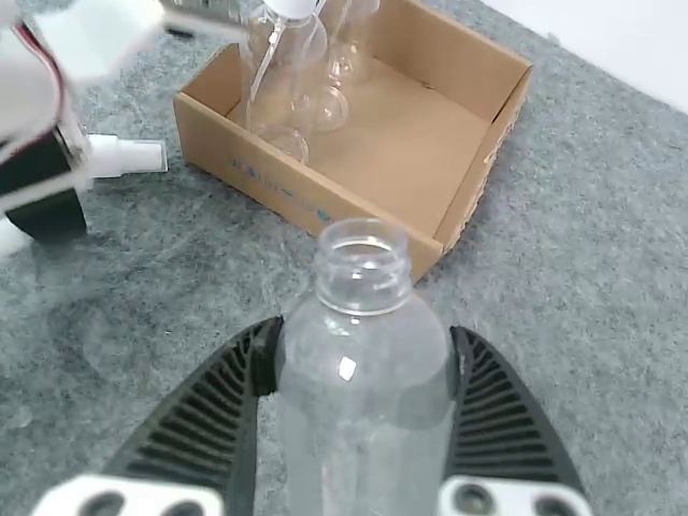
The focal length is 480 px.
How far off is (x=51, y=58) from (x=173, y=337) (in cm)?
13.6

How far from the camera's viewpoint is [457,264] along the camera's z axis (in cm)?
29.3

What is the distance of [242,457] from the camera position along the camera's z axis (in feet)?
0.30

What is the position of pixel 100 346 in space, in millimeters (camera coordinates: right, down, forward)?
(-122, 42, 233)

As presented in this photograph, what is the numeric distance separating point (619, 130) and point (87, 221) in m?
0.39

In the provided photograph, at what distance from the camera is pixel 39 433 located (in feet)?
0.69

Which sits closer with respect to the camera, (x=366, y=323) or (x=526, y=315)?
(x=366, y=323)

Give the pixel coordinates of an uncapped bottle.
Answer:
(360, 274)

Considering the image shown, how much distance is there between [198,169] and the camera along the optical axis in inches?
11.47

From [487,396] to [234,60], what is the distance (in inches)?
9.86

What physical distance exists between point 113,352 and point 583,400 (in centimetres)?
24.7

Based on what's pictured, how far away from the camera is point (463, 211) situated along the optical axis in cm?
25.6

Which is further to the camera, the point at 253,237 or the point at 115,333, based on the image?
the point at 253,237

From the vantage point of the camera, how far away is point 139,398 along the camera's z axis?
0.742ft

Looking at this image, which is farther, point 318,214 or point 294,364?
point 318,214

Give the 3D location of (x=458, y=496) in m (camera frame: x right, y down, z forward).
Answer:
(0.016, 0.036, 0.074)

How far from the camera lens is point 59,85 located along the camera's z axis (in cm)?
15.4

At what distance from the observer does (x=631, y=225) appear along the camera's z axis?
34.2cm
